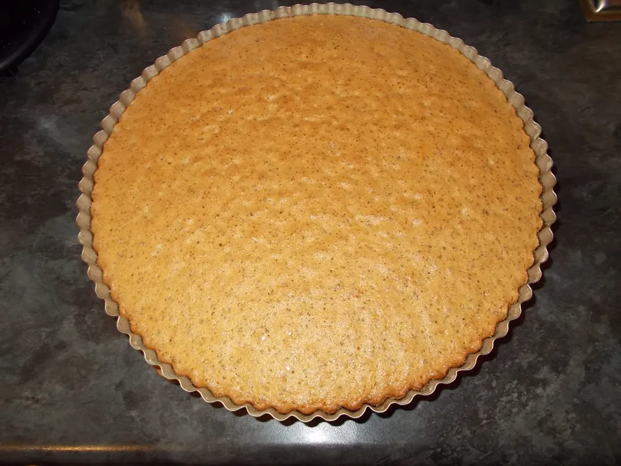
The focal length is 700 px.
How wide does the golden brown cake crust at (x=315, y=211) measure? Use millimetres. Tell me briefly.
The golden brown cake crust at (x=315, y=211) has a width of 275 millimetres.

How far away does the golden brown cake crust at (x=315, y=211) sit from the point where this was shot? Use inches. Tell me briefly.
The golden brown cake crust at (x=315, y=211) appears at a camera distance of 16.8 inches.

